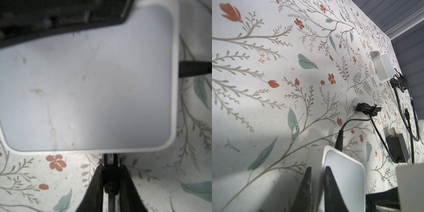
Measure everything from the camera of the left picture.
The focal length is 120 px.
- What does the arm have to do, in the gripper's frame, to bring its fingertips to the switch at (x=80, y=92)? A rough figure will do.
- left 0.02 m, up 0.06 m, back 0.00 m
